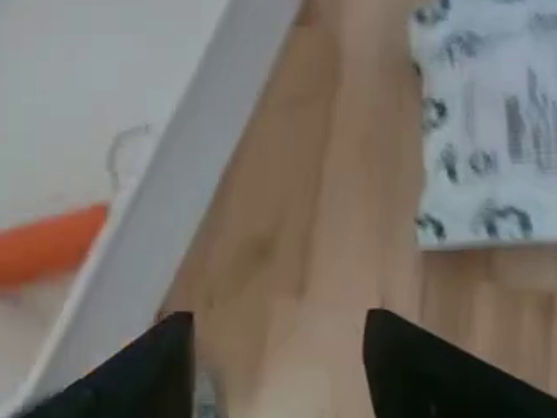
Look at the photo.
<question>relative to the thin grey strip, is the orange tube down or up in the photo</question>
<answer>down</answer>
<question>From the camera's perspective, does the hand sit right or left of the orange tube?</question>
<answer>right</answer>
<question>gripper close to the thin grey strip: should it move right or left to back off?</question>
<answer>right</answer>
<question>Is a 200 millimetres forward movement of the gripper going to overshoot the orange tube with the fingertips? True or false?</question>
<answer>false</answer>
